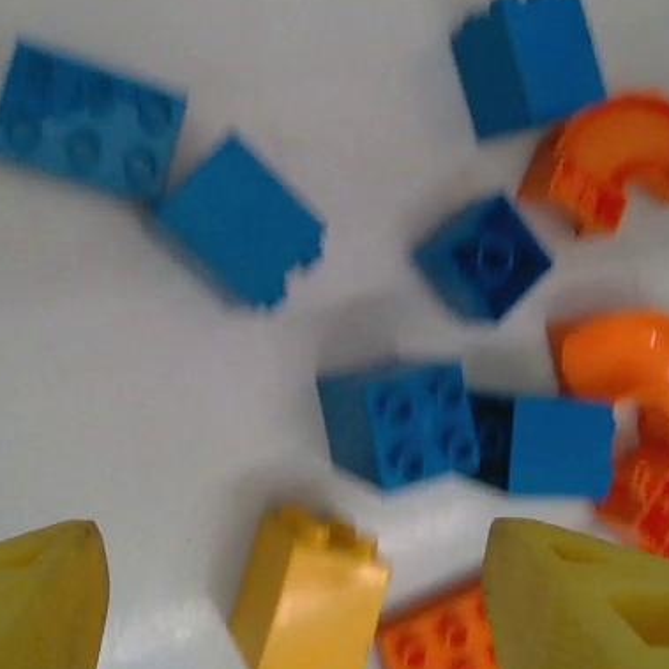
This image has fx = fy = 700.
What width must the gripper clear to close on the blue brick at (80, 122)?
A) 1.2 in
B) 0.7 in
=> A)
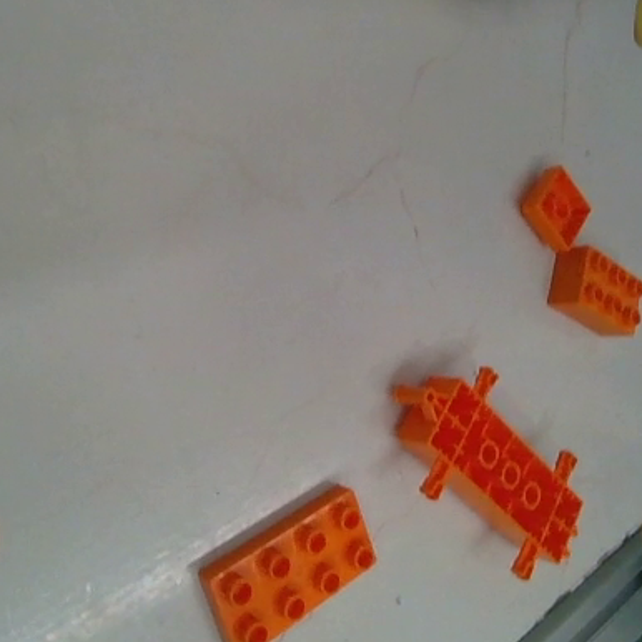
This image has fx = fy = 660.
What width must the gripper clear to close on the orange-red lego at (296, 564)?
A) 2.7 in
B) 1.3 in
=> B)
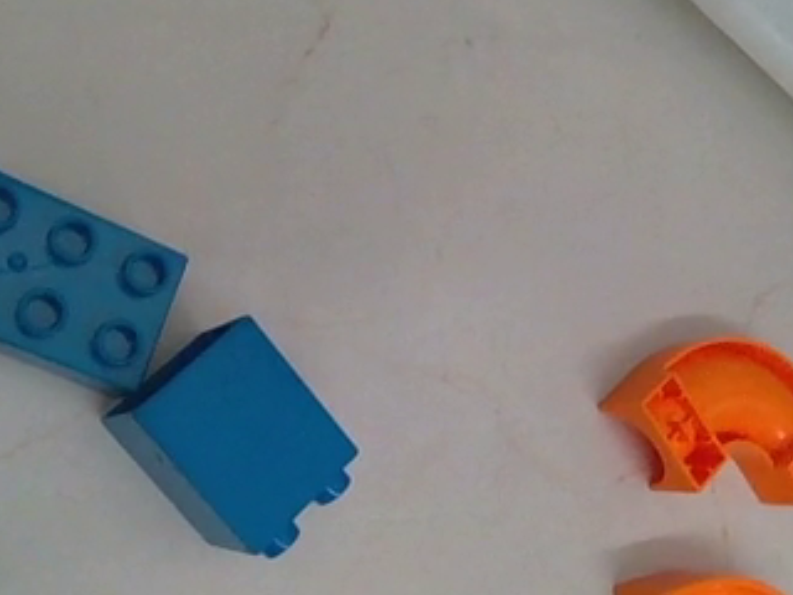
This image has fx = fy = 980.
What width must the gripper clear to close on the smaller blue brick at (229, 430)?
A) 2.8 in
B) 1.4 in
=> B)
